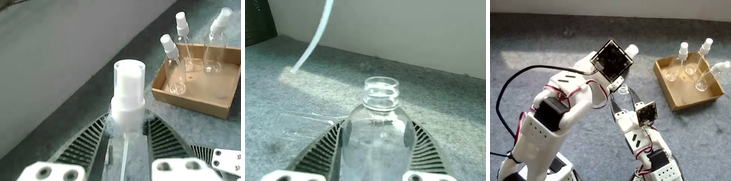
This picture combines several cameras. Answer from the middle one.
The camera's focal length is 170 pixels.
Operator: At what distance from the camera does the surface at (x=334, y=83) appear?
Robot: roughly 40.0 centimetres
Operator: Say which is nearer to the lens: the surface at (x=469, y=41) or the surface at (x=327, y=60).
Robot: the surface at (x=469, y=41)
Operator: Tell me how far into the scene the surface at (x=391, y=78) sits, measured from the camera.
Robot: roughly 41.9 centimetres
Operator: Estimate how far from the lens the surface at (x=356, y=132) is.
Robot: roughly 10.0 centimetres
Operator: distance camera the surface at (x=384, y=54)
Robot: roughly 50.7 centimetres
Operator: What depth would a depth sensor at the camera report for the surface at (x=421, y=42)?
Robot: roughly 43.8 centimetres
